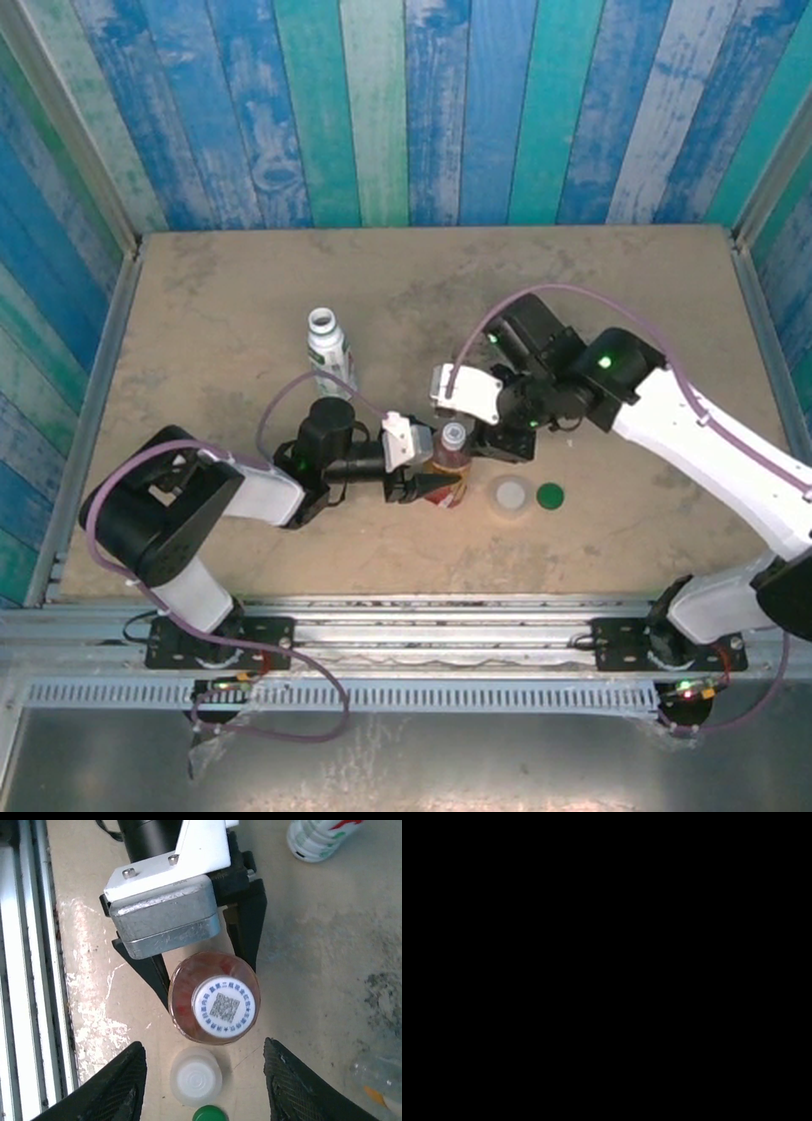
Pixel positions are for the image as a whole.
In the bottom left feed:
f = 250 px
Give the 3D distance separating the tabletop at x=314, y=945 and point x=290, y=1013.

0.093 metres.

What depth does the camera see the tabletop at x=314, y=945 at?

0.319 metres.

depth of point x=290, y=1013

0.310 metres.

Let me know whether point x=239, y=880 is farther from the camera than 0.068 metres. (Y/N)

Y.

Next: point x=97, y=910 or point x=131, y=1104, which is closer to the camera?

Point x=131, y=1104.

Find out if point x=14, y=878 is farther than 0.6 metres from the camera
(Y/N)

N.

camera to point x=108, y=977 distance pls

0.298 metres.

